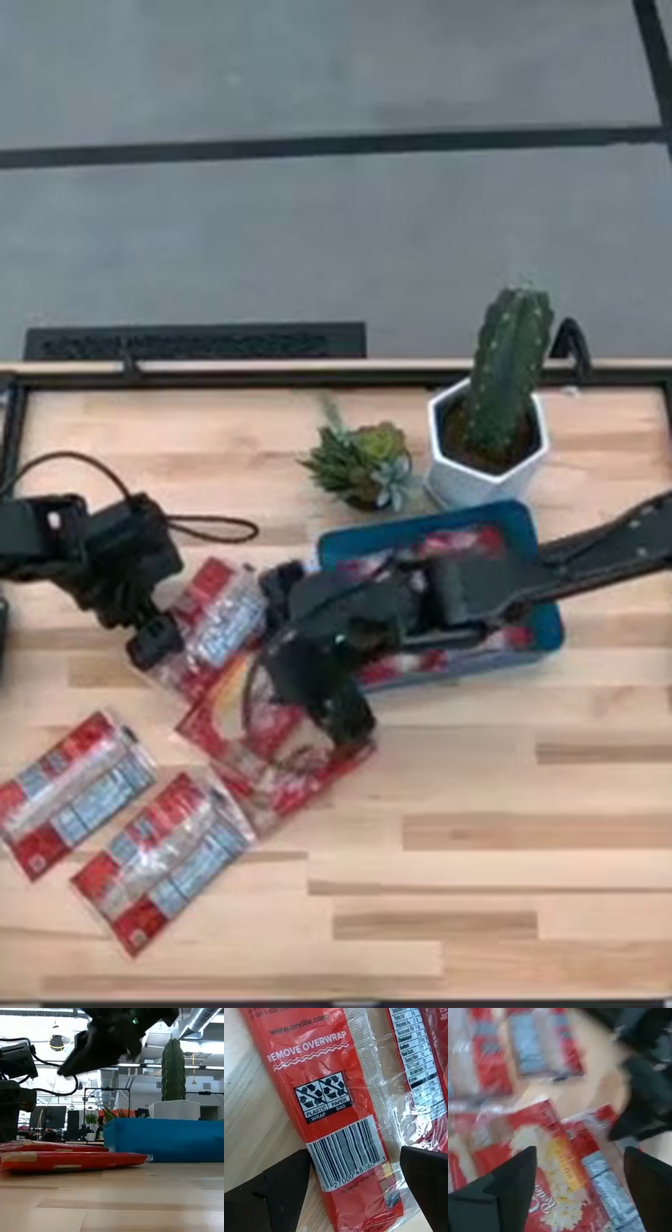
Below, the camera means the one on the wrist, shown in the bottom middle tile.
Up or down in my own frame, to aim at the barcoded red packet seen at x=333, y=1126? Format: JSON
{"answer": "up"}
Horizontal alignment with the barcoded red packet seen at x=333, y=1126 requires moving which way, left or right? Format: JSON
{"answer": "left"}
